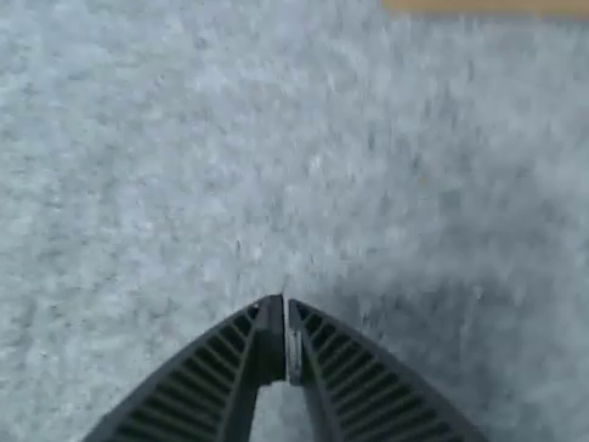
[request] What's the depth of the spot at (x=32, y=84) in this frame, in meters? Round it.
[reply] It's 0.23 meters away.
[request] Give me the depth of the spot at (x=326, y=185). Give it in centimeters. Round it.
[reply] That's 20 centimeters.
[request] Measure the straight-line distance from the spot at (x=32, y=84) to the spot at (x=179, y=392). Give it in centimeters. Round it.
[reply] About 18 centimeters.
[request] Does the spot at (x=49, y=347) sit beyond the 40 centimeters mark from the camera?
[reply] No
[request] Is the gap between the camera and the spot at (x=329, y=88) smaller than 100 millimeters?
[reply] No
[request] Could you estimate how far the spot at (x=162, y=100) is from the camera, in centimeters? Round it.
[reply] It's about 22 centimeters away.
